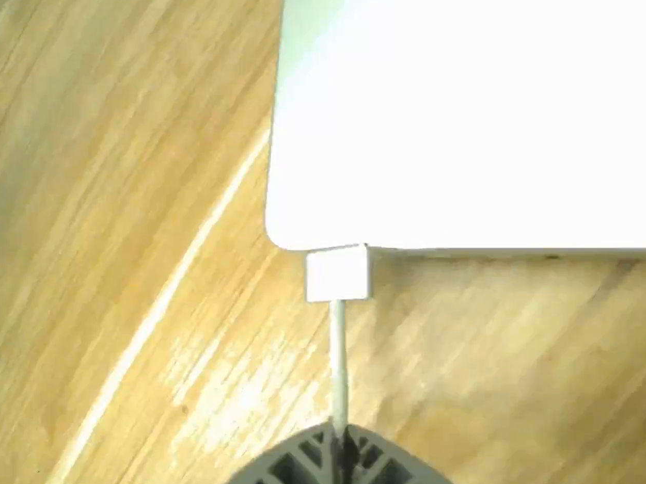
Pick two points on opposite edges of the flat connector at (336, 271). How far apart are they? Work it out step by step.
True size ≈ 1.3 cm
Opposite edges: (335, 248), (338, 300)
Size in pixels = √((338 - 335)² + (300 - 248)²) = 52 px
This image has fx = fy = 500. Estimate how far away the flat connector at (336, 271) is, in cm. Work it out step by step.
Distance = focal length × true size / size in pixels = 500 × 1.3 / 52 = 12.5 cm
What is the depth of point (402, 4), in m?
0.126
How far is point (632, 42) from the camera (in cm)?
10.3
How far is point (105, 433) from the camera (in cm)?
17.8
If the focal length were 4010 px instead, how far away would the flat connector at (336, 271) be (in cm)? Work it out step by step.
Distance = focal length × true size / size in pixels = 4010 × 1.3 / 52 = 100.2 cm
